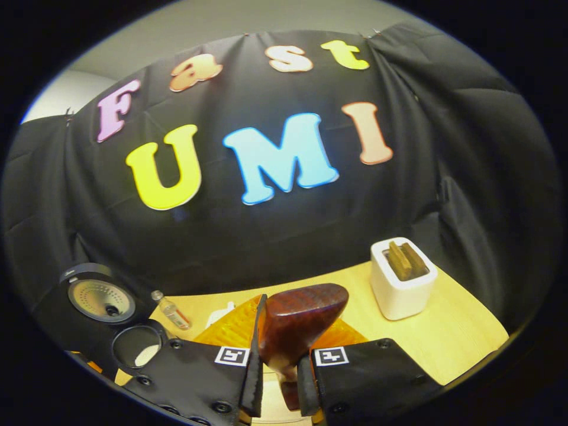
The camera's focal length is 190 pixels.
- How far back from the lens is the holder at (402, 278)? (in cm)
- ~34.6 cm
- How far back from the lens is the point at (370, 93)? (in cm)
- ~64.0 cm
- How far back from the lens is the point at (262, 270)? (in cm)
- ~71.8 cm
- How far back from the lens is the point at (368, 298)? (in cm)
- ~48.5 cm
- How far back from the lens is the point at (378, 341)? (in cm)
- ~6.0 cm
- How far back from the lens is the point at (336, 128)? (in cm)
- ~65.4 cm
